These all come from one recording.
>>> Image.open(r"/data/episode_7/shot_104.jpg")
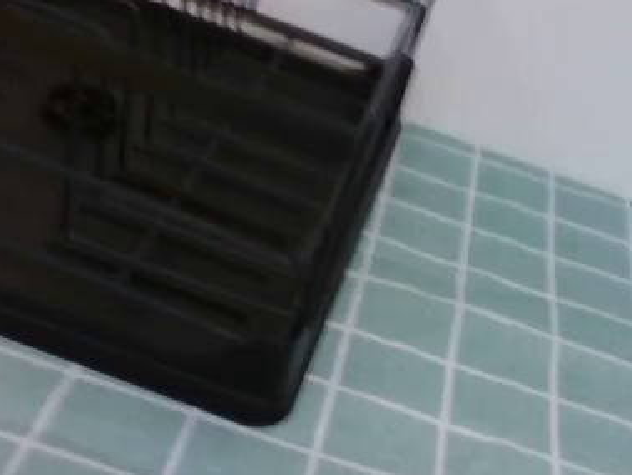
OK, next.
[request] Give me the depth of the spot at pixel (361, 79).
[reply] The range from the camera to the spot at pixel (361, 79) is 58.2 cm.
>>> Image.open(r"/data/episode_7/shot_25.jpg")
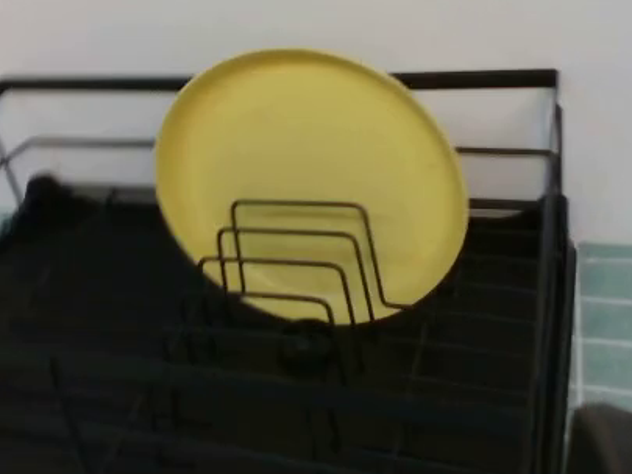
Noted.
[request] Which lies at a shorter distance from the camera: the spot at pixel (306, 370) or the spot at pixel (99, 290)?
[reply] Of the spot at pixel (306, 370) and the spot at pixel (99, 290), the camera is closer to the spot at pixel (306, 370).
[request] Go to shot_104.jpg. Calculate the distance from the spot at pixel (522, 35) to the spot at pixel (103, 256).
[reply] The real-world distance between the spot at pixel (522, 35) and the spot at pixel (103, 256) is approximately 27.1 cm.
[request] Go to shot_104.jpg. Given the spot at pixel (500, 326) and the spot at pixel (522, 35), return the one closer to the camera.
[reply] Of the spot at pixel (522, 35) and the spot at pixel (500, 326), the one nearer the lens is the spot at pixel (500, 326).
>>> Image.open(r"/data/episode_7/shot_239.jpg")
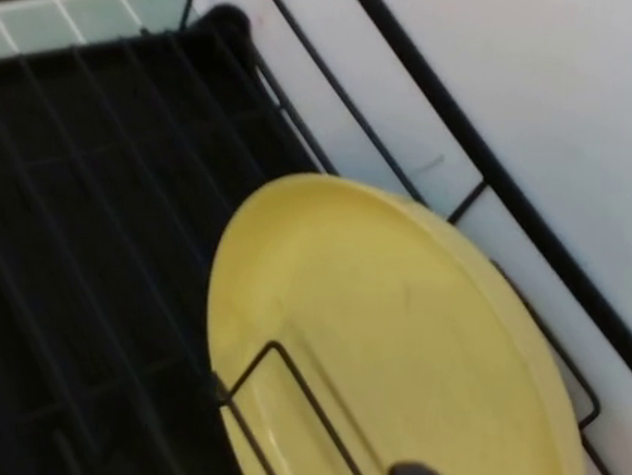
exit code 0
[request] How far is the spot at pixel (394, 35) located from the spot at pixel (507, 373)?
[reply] The actual distance between the spot at pixel (394, 35) and the spot at pixel (507, 373) is close to 19.0 cm.
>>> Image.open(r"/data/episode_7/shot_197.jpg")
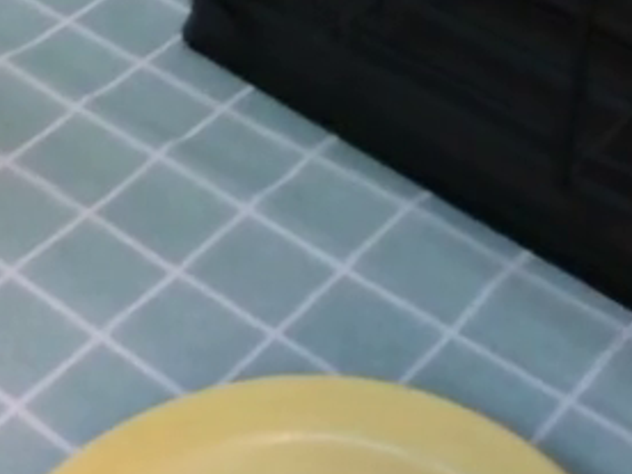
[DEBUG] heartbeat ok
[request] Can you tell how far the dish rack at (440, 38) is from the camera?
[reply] The range from the camera to the dish rack at (440, 38) is 57.6 cm.
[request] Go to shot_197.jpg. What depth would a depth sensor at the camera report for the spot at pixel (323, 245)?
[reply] Along the camera's viewing axis, the spot at pixel (323, 245) is 51.1 cm out.
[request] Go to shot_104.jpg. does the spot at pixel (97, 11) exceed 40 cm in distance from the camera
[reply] Yes
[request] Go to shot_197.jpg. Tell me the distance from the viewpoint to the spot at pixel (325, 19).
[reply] Relative to the camera, the spot at pixel (325, 19) sits at a depth of 58.8 cm.
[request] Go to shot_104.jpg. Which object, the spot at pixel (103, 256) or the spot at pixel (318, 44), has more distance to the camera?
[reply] Seen from the camera, of the spot at pixel (103, 256) and the spot at pixel (318, 44) the further one is the spot at pixel (318, 44).
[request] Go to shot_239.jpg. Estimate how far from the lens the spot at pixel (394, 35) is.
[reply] Seen from the camera, the spot at pixel (394, 35) lies at a depth of 43.1 cm.
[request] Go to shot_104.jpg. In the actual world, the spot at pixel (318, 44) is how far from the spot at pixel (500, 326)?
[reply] distance from the spot at pixel (318, 44) to the spot at pixel (500, 326) is roughly 21.5 cm
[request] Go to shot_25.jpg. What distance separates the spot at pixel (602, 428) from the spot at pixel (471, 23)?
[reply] The estimated distance from the spot at pixel (471, 23) to the spot at pixel (602, 428) is 49.8 cm.
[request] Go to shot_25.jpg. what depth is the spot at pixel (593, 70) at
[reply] Seen from the camera, the spot at pixel (593, 70) lies at a depth of 57.0 cm.
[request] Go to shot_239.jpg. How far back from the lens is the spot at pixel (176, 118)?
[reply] Relative to the camera, the spot at pixel (176, 118) sits at a depth of 51.7 cm.
